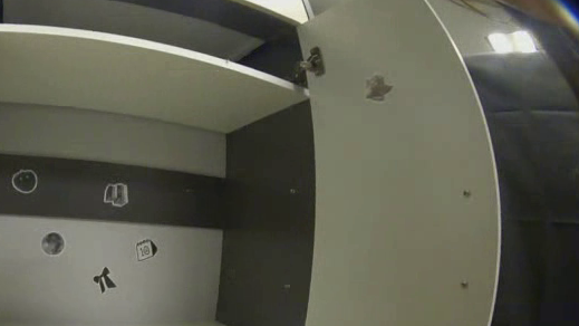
So how far away from us is the spot at (187, 288) in this picture?
A) 45.7 centimeters
B) 65.3 centimeters
B
How far off is the spot at (290, 34) from whoever took this picture?
A) 67.8 centimeters
B) 38.6 centimeters
A
I'm checking: the spot at (114, 193) further than 30 centimeters from the camera?
A) Yes
B) No
A
In this picture, how far from the camera is the spot at (31, 133)?
A) 30.1 centimeters
B) 53.4 centimeters
B
Tell me the distance between the camera and the spot at (257, 157).
A) 70.1 centimeters
B) 40.7 centimeters
A
